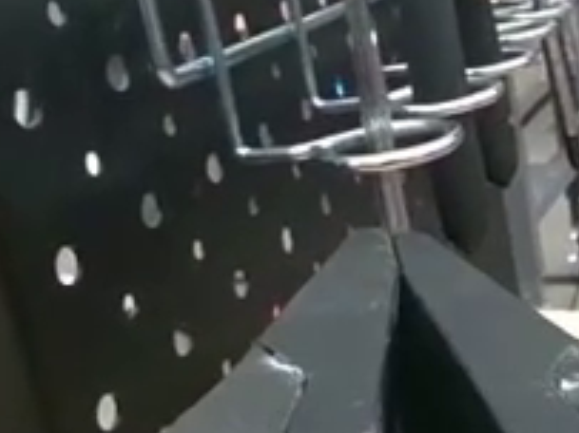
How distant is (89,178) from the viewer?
5.98 inches

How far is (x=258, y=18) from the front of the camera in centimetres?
18.9

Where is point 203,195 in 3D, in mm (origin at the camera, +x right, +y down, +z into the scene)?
(-16, -4, 177)

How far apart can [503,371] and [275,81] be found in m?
0.133

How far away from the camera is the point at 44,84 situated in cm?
14.5

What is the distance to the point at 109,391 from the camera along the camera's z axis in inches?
6.05

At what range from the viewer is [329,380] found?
0.069m

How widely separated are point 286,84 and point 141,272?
0.060 meters

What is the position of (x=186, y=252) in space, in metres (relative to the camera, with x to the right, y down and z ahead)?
(-0.019, 0.006, 0.171)

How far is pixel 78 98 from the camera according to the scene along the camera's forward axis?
0.495 feet

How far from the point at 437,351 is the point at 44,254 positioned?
8.0 centimetres

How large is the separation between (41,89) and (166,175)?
0.102 ft

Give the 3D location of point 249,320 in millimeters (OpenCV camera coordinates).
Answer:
(-8, 20, 187)

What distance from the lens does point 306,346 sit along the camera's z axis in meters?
0.075

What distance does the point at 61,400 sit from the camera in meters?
0.146

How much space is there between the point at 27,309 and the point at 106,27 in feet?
0.161

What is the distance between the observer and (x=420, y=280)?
0.091 m
